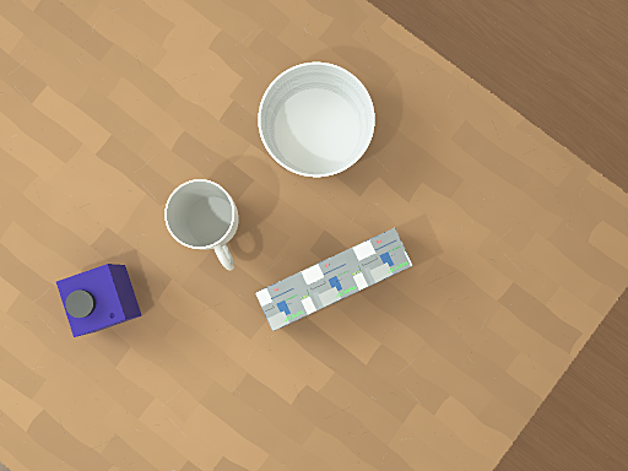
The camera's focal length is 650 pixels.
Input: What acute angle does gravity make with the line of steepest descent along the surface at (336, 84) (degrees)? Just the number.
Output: 14
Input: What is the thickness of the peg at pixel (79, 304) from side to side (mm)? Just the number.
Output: 33
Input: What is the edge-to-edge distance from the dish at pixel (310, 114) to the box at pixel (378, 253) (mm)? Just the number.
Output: 91
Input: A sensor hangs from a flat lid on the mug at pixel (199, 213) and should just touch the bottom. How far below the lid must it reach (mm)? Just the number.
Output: 96
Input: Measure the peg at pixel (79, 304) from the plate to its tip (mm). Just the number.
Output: 10
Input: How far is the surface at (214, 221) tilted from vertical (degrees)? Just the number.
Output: 90
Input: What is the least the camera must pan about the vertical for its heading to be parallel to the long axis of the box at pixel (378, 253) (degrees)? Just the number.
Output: 65
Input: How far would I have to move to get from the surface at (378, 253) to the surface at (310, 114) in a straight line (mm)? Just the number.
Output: 215
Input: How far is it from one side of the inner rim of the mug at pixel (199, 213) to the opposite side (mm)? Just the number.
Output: 78
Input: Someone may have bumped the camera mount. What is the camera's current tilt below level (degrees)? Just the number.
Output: 86
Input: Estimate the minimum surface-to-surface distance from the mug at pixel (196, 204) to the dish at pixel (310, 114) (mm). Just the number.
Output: 72
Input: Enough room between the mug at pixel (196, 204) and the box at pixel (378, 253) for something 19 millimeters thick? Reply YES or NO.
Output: YES
